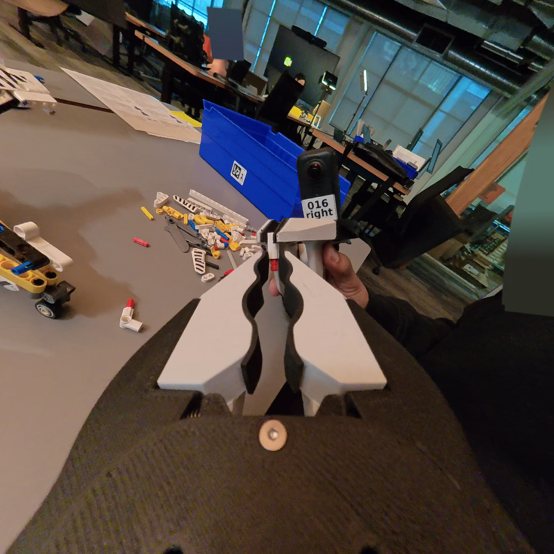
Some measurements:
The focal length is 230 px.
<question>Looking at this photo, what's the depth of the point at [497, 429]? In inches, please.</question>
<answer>Estimated at 7.1 inches.</answer>
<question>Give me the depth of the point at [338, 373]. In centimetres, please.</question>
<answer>Its depth is about 6.7 centimetres.</answer>
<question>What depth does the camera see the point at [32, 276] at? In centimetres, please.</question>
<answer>Depth: 14.1 centimetres.</answer>
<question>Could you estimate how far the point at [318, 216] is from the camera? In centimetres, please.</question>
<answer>Around 28.0 centimetres.</answer>
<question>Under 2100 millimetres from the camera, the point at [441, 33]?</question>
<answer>no</answer>
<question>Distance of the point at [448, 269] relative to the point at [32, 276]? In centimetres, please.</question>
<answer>484.0 centimetres or so.</answer>
